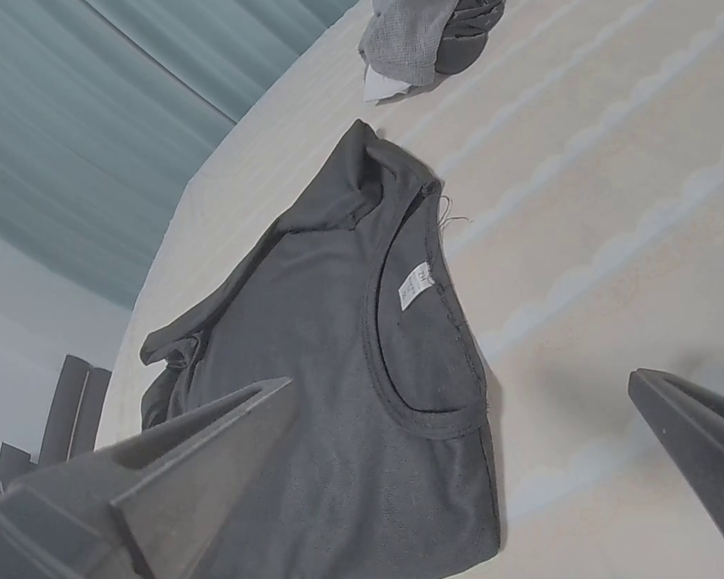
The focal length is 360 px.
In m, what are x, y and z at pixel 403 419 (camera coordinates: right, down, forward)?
(0.021, 0.074, 0.207)

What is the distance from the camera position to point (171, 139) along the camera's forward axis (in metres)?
1.580

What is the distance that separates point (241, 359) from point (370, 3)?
3.088 ft

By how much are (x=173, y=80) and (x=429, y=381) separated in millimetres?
1722

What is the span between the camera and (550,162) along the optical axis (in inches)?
7.67

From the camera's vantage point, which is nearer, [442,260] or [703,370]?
[703,370]

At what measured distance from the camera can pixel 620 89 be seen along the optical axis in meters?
0.167

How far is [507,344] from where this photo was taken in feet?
0.588

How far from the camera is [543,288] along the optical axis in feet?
0.569

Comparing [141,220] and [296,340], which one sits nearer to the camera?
[296,340]

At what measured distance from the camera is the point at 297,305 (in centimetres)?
35.0

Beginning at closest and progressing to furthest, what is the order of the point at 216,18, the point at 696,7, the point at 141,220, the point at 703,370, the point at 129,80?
the point at 703,370 < the point at 696,7 < the point at 216,18 < the point at 129,80 < the point at 141,220

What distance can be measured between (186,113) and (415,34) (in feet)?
5.121

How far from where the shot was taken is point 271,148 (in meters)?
0.702

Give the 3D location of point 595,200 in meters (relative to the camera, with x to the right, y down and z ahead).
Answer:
(0.124, -0.044, 0.163)

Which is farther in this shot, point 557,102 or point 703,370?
point 557,102

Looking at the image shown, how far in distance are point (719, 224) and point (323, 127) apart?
519 mm

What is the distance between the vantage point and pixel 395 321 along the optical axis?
0.815 ft

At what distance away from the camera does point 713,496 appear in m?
0.048

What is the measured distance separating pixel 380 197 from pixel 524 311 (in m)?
0.176

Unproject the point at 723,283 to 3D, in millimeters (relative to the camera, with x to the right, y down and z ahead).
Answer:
(144, 7, 103)

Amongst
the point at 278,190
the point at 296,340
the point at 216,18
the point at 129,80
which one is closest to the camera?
the point at 296,340

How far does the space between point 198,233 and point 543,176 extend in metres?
0.815
